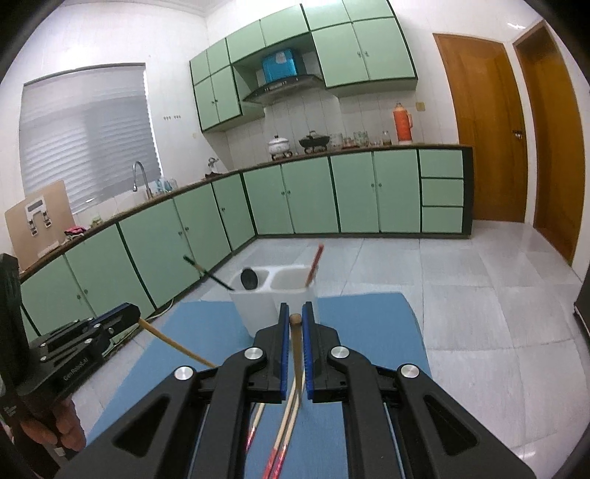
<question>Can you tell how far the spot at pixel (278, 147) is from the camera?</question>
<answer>~2.1 m.</answer>
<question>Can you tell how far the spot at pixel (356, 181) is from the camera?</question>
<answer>~1.7 m.</answer>
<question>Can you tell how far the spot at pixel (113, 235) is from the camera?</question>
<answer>~1.1 m.</answer>
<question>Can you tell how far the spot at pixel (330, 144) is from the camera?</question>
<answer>~2.0 m.</answer>
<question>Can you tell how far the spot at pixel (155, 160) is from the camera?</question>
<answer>~1.8 m.</answer>
